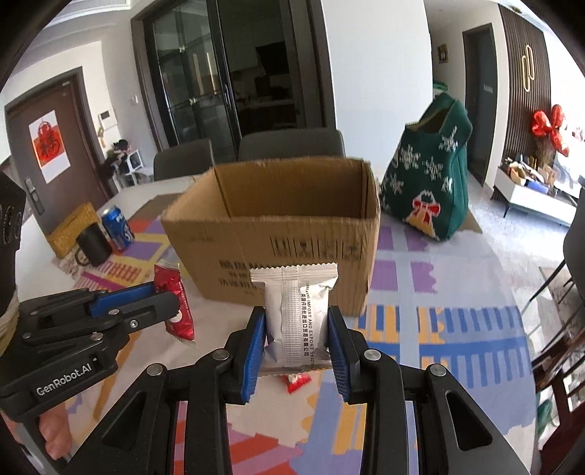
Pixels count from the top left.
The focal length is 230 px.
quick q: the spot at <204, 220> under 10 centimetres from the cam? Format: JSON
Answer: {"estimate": false}
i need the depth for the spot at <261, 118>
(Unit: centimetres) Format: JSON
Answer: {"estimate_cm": 302.0}
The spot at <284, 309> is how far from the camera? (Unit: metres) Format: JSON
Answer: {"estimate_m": 0.109}
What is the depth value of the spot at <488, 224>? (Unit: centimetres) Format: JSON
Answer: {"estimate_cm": 142.9}
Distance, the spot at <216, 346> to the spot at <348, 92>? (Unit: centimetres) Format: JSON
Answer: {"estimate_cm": 136.5}
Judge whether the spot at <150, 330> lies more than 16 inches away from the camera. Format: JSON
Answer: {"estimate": false}
